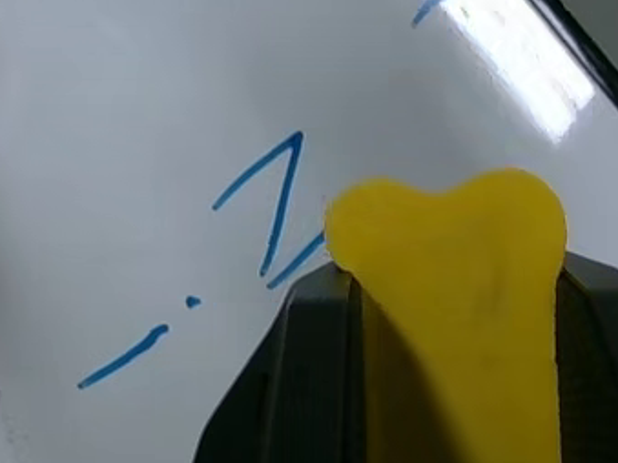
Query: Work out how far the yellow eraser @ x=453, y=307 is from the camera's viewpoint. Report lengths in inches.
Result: About 3.4 in.
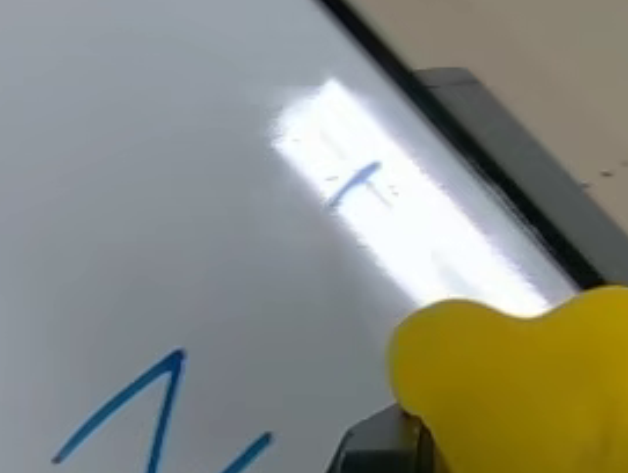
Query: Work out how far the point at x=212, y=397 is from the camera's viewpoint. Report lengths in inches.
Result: About 6.4 in.
